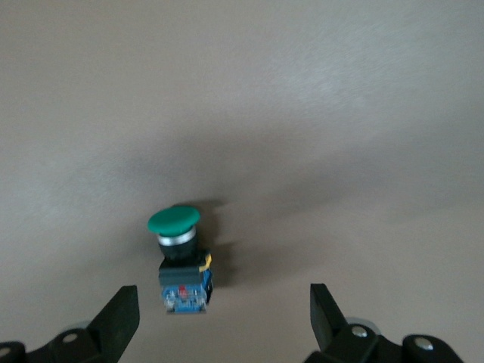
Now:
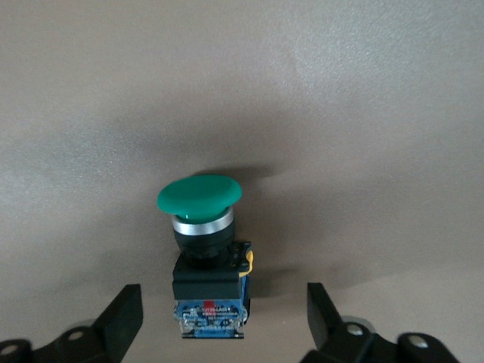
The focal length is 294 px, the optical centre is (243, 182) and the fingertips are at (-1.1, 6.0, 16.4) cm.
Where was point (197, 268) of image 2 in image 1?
[174, 266]
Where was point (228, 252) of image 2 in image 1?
[193, 255]
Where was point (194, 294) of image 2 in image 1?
[173, 283]
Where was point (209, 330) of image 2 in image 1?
[184, 308]
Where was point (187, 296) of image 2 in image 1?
[168, 283]
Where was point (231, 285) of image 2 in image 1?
[195, 276]
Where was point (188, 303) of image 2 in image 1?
[169, 288]
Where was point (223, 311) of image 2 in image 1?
[191, 293]
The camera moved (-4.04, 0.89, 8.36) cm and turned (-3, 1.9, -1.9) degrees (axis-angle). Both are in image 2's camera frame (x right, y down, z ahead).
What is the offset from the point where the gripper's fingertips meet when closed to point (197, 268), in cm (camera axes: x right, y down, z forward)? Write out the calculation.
In image 1: (174, 266)
Lens distortion: small
Without the rotation = (174, 266) rotated by (3, -1.9, 1.9) degrees = (162, 248)
Parallax in x = 162 - 197 = -35 px
Pixels from centre = 162 - 243 = -81 px
Depth = (focal length * move right - pixels from centre * move ahead) / parallax = (294 * (-4.04) - (-81) * 8.36) / (-35) = (-1187.76 - (-677.16)) / (-35) = -510.6 / (-35) = 14.6 cm
Right of the camera = (x - centre x) * depth / focal length = (197 - 243) * 14.6 / 294 = -2.3 cm
Down from the camera = (y - centre y) * depth / focal length = (268 - 182) * 14.6 / 294 = 4.3 cm
From the fingertips = (right, down, depth) - fingertips = (-2.3, 4.3, 14.6) - (-1.1, 6.0, 16.4) = (-1.2, -1.7, -1.8) cm
If I closed now, would that point be between the fingertips? no
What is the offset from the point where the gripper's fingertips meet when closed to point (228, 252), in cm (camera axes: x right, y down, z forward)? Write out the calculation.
In image 1: (193, 255)
Lens distortion: small
Without the rotation = (193, 255) rotated by (3, -1.9, 1.9) degrees = (181, 237)
Parallax in x = 181 - 228 = -47 px
Pixels from centre = 181 - 243 = -62 px
Depth = (focal length * move right - pixels from centre * move ahead) / parallax = (294 * (-4.04) - (-62) * 8.36) / (-47) = (-1187.76 - (-518.32)) / (-47) = -669.44 / (-47) = 14.2 cm
Right of the camera = (x - centre x) * depth / focal length = (228 - 243) * 14.2 / 294 = -0.7 cm
Down from the camera = (y - centre y) * depth / focal length = (252 - 182) * 14.2 / 294 = 3.4 cm
From the fingertips = (right, down, depth) - fingertips = (-0.7, 3.4, 14.2) - (-1.1, 6.0, 16.4) = (0.4, -2.6, -2.2) cm
If I closed now, would that point be between the fingertips? no
